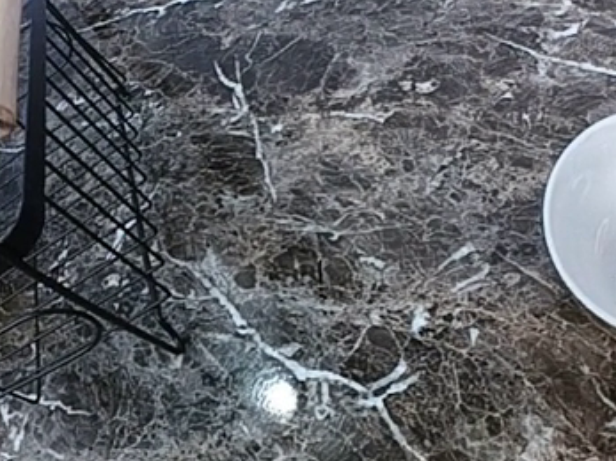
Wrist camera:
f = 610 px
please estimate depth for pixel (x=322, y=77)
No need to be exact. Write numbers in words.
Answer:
forty-four centimetres
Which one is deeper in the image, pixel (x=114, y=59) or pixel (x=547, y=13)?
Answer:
pixel (x=114, y=59)
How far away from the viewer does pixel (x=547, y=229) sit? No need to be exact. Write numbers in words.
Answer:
twenty-five centimetres
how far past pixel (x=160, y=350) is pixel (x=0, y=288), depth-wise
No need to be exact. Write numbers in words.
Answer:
ten centimetres
